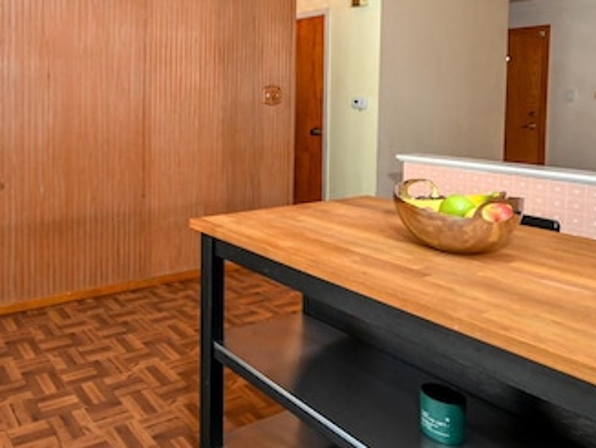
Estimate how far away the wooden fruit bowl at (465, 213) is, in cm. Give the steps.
Endpoints: (392, 198), (521, 220)
Physical span: about 29.0 cm
Span in the image = sqrt((521 - 392)^2 + (220 - 198)^2) = 131 px
Focal length: about 620 px
Depth = focal length * physical span / span in the image = 620 * 29.0 / 131 = 137.3 cm
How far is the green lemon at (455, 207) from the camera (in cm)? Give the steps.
Endpoints: (440, 201), (477, 208)
Physical span: about 8.6 cm
Span in the image = sqrt((477 - 440)^2 + (208 - 201)^2) = 38 px
Depth = focal length * physical span / span in the image = 620 * 8.6 / 38 = 140.3 cm
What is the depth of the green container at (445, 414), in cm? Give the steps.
Endpoints: (441, 384), (441, 444)
Physical span: about 12.7 cm
Span in the image = 444 - 384 = 60 px
Depth = focal length * physical span / span in the image = 620 * 12.7 / 60 = 131.2 cm
